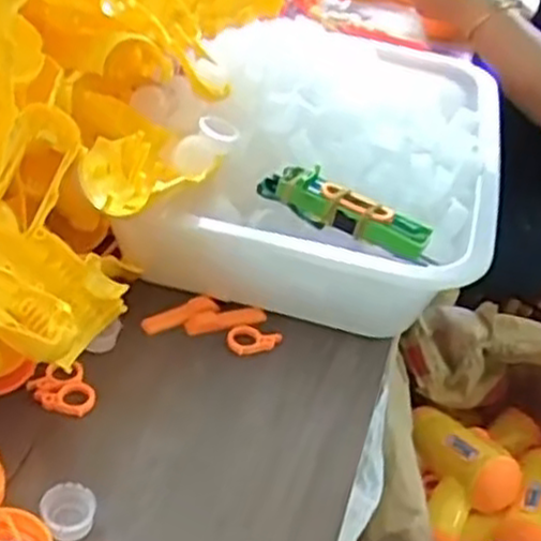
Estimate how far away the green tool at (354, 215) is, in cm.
57.2
